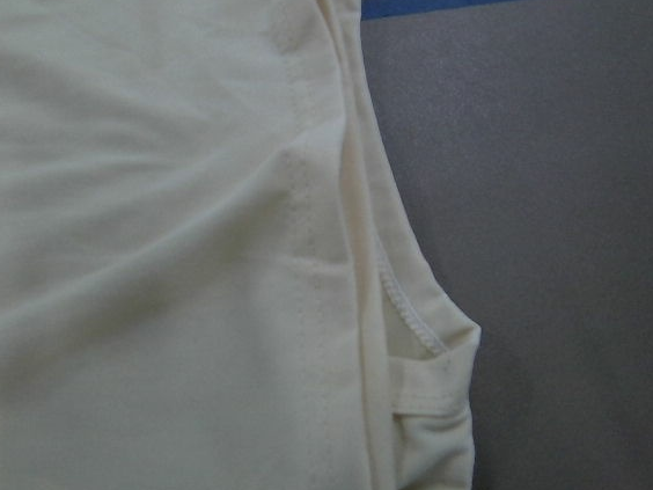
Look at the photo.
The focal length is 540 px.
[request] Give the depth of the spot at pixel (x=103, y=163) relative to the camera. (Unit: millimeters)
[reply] 187
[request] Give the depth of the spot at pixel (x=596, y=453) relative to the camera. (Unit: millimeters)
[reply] 156
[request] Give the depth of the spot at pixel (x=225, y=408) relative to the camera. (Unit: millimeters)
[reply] 161
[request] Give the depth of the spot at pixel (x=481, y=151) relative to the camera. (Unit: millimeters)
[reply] 191
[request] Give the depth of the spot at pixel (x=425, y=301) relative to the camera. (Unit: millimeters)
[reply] 171
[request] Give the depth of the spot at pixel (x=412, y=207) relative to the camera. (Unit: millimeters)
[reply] 185
